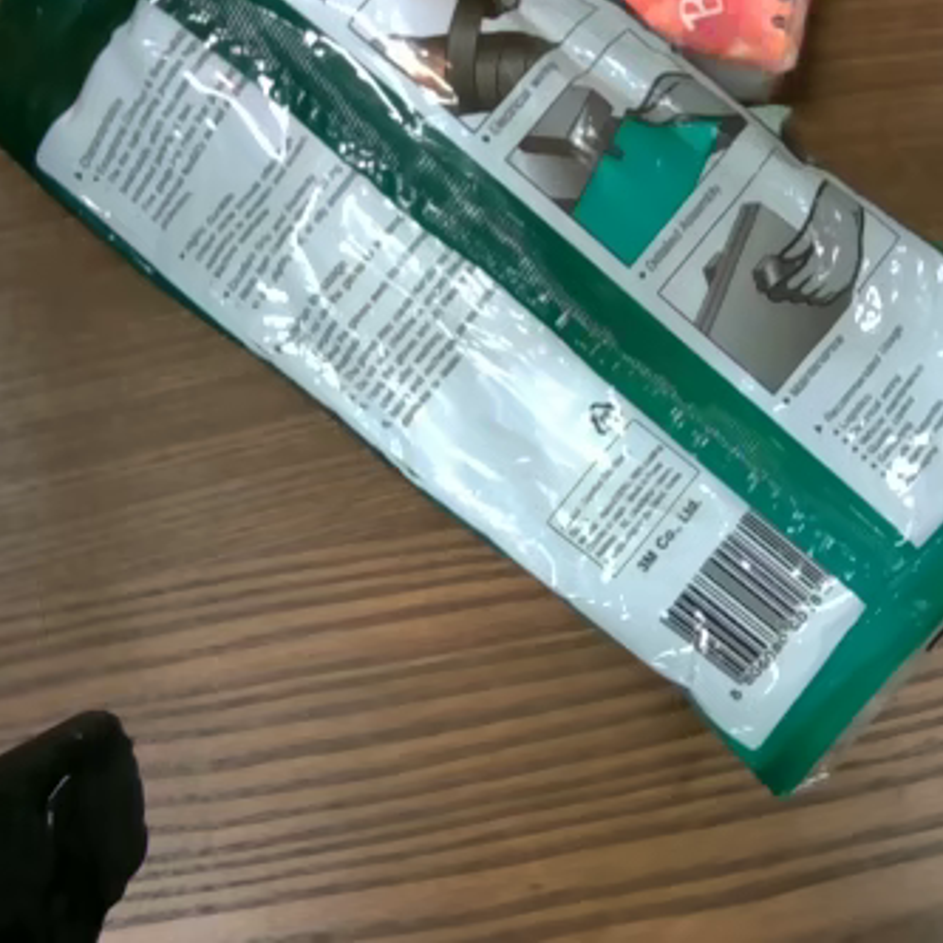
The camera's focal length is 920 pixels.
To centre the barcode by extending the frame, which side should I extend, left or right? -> right
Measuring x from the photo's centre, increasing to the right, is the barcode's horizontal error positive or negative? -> positive
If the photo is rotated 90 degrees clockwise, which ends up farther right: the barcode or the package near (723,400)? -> the package
